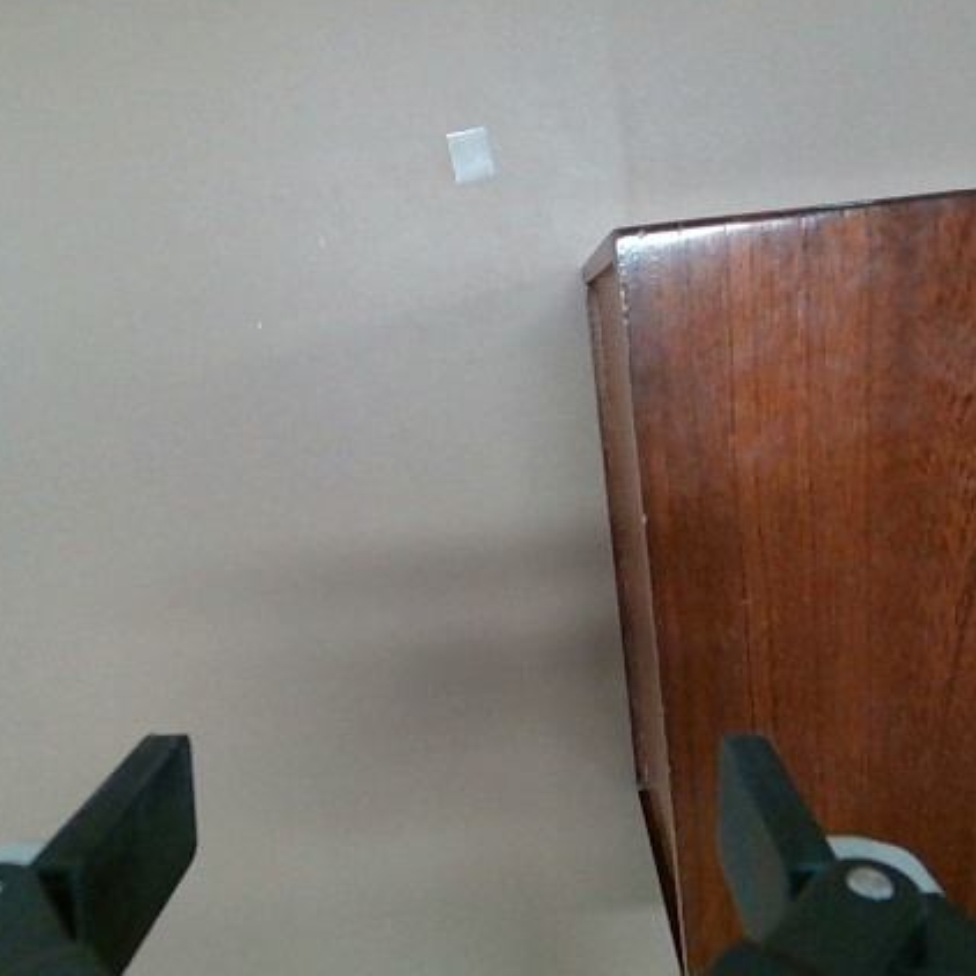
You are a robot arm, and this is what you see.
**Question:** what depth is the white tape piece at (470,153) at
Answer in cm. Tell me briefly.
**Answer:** Looks like 54.0 cm.

